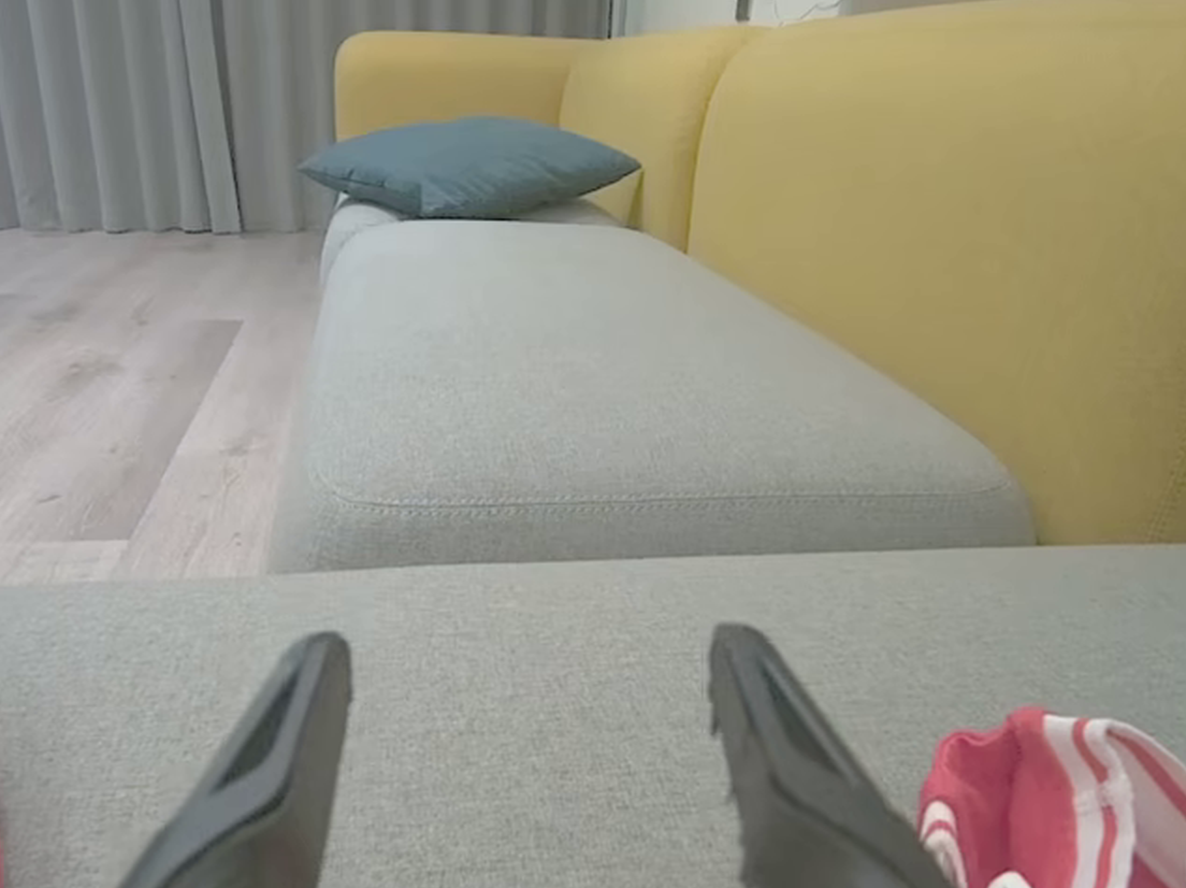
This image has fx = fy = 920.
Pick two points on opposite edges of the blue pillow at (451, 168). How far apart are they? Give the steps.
True span ≈ 65.7 cm
Edges: (300, 168), (638, 168)
Span in the image = 638 − 300 = 338 px
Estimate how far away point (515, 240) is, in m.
1.345
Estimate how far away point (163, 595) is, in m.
0.421
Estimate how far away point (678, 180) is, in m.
1.612
